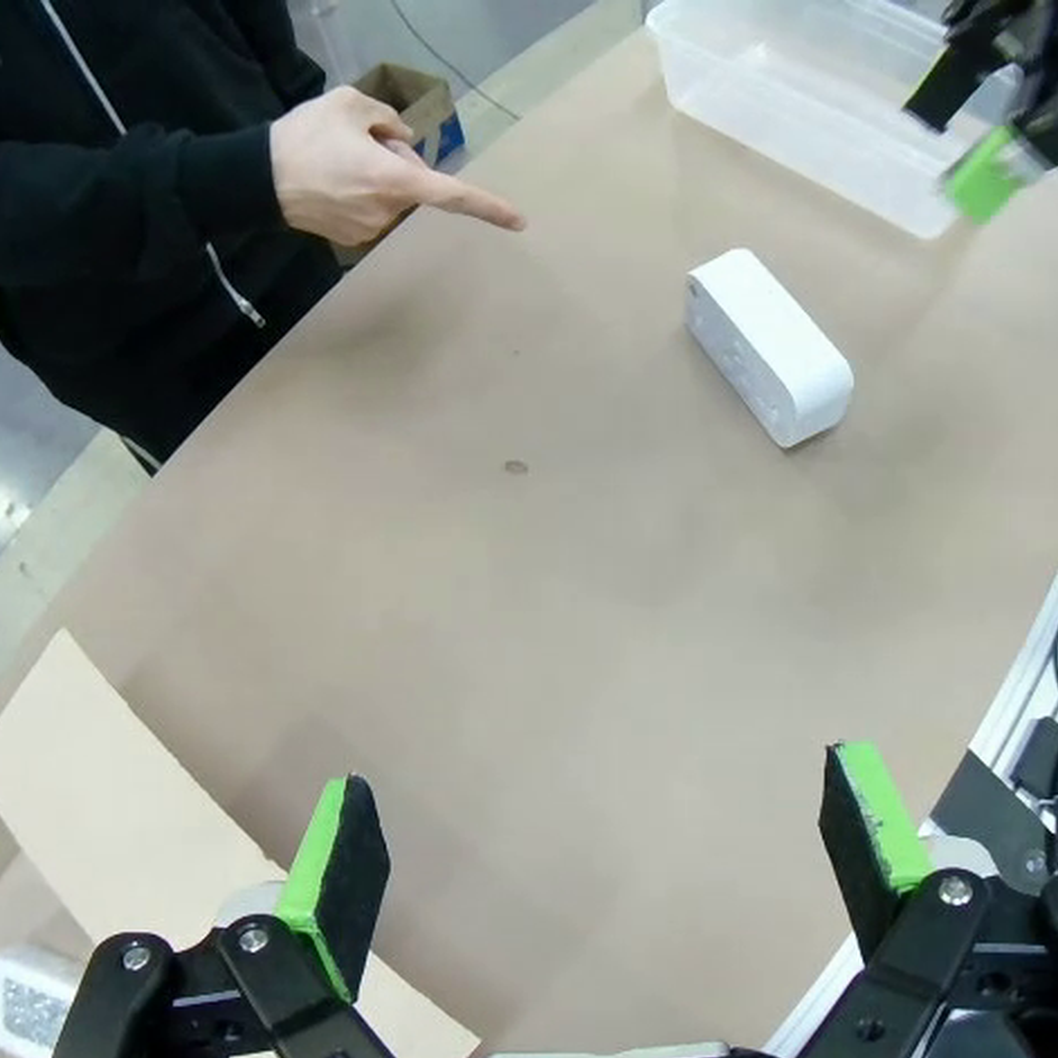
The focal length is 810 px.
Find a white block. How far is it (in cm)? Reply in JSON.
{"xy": [769, 342], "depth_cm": 50.0}
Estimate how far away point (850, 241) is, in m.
0.617
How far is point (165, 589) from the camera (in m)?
0.561
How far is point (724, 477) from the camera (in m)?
0.548
